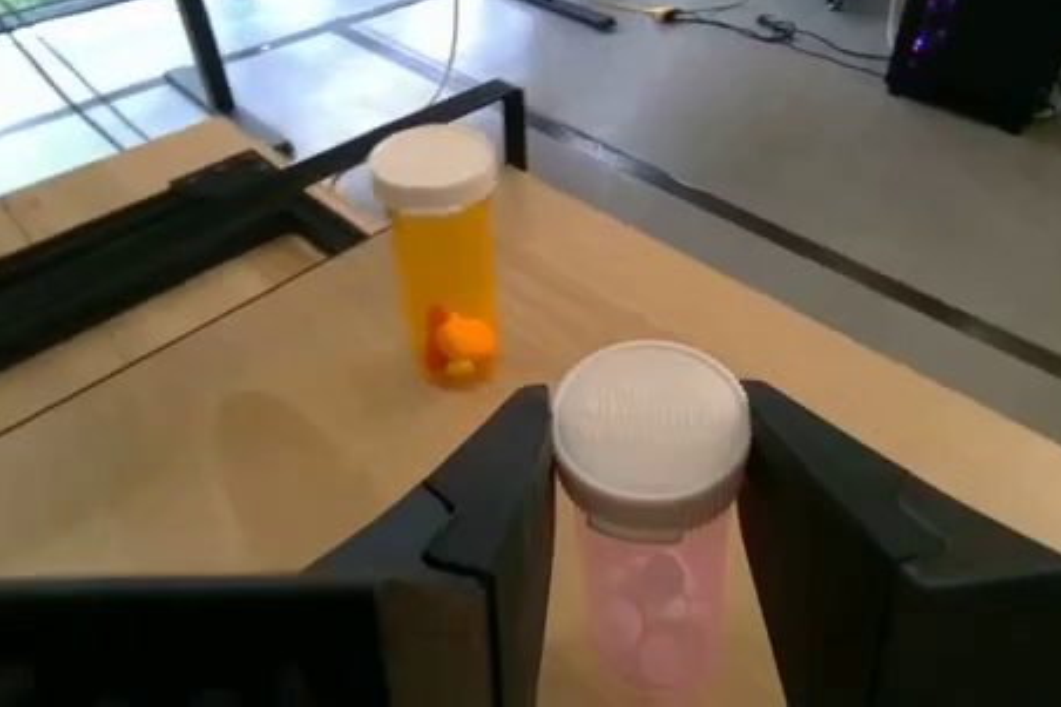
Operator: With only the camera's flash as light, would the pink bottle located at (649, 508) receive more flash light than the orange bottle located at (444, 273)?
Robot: yes
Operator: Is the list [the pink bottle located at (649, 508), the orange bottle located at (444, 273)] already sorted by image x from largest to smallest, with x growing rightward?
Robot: yes
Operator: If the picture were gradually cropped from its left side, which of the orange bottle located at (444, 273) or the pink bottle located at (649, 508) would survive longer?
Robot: the pink bottle
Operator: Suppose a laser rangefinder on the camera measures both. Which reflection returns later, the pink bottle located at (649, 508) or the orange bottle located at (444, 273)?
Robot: the orange bottle
